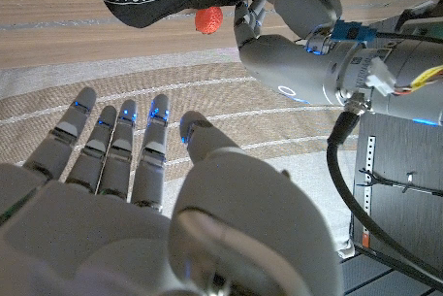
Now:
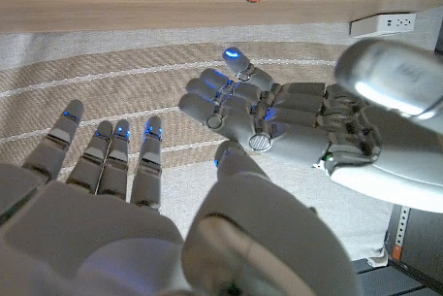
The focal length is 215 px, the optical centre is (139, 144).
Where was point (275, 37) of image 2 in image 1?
[231, 58]
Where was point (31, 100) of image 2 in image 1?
[1, 135]
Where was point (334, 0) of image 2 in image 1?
[274, 27]
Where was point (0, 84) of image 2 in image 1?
out of view
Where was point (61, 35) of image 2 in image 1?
[29, 69]
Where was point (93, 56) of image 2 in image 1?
[63, 87]
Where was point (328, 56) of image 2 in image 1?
hidden
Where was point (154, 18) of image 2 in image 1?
[118, 51]
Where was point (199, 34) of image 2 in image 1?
[162, 60]
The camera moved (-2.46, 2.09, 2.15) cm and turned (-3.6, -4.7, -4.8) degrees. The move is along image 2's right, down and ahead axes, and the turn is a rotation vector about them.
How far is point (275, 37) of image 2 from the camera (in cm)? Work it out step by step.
In image 1: (231, 58)
Lens distortion: small, but non-square pixels can throw off triangulation
Depth: about 64.6 cm
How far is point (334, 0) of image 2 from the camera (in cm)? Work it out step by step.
In image 1: (274, 27)
Lens distortion: small, but non-square pixels can throw off triangulation
Depth: about 48.4 cm
